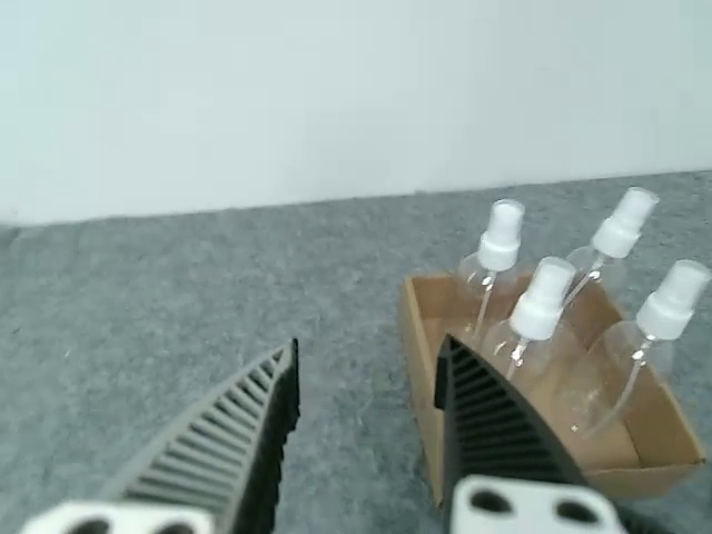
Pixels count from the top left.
**Straight-line distance, the spot at pixel [354, 496] to the spot at pixel [260, 381]? Report lengths in centimetres.**
23.5

**How far off is the spot at pixel [45, 238] from whoever took this picture? Report lengths in centimetres.**
45.7

**camera to the spot at pixel [156, 134] distance pls
Report lengths in centimetres.**
43.1

**what's the real distance the spot at pixel [507, 63] to the spot at pixel [258, 472]
Report lengths in centimetres.**
45.3

**Please tell me the depth of the spot at pixel [258, 472] as seen from the camera. Report lengths in centimetres.**
8.8

**How far apart, point to point, are the spot at pixel [279, 282] and the spot at pixel [156, 134]? Report lengths in centimetres.**
16.5

**What's the camera's distance to the spot at pixel [260, 381]? Report lengths in centimetres.**
11.0

